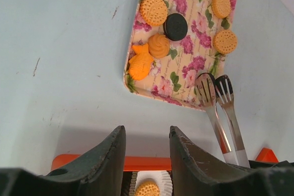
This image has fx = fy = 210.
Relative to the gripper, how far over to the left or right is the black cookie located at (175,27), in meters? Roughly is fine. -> Right: 0.05 m.
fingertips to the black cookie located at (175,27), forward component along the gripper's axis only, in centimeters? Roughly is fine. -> Roughly 25 cm.
